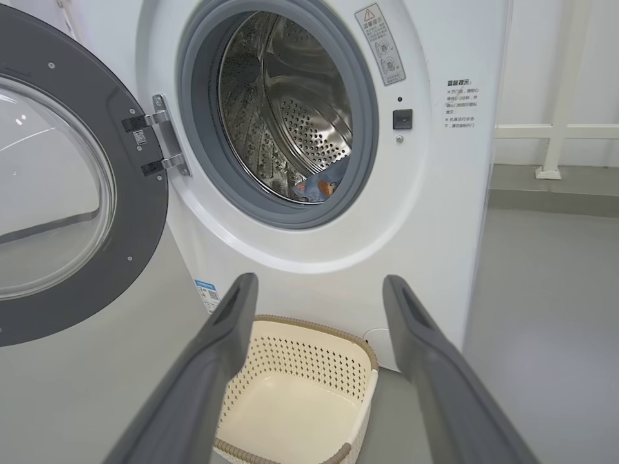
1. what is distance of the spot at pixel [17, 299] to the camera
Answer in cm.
Its depth is about 41.9 cm.
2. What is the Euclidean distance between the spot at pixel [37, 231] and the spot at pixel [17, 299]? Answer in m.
Straight line: 0.103 m.
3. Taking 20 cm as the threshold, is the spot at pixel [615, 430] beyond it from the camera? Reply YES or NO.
YES.
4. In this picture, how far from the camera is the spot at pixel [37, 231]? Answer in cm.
About 41.0 cm from the camera.
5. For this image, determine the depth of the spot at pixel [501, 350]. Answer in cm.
Estimated at 56.0 cm.
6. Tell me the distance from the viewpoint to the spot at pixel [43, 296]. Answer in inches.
Maybe 17.3 in.
